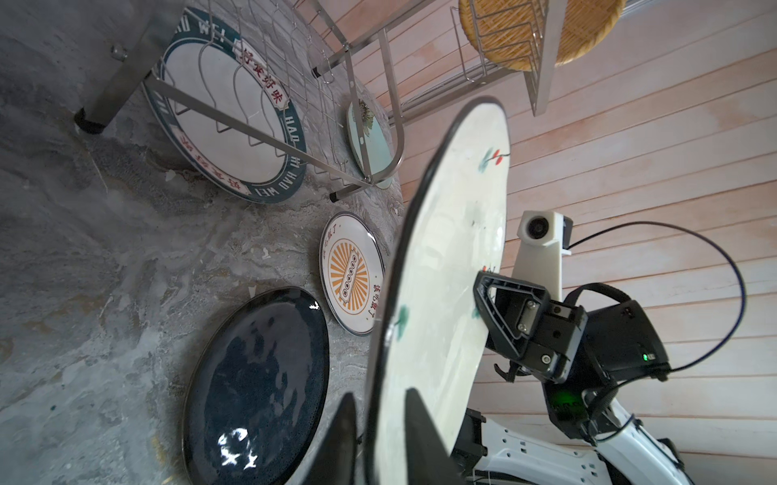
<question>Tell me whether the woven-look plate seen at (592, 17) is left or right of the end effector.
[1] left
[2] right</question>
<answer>[2] right</answer>
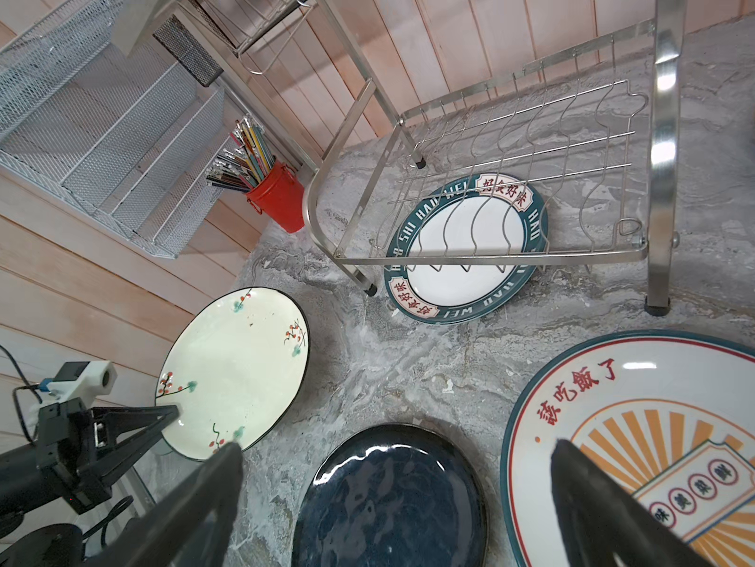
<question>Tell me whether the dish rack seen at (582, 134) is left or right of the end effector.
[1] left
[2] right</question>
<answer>[2] right</answer>
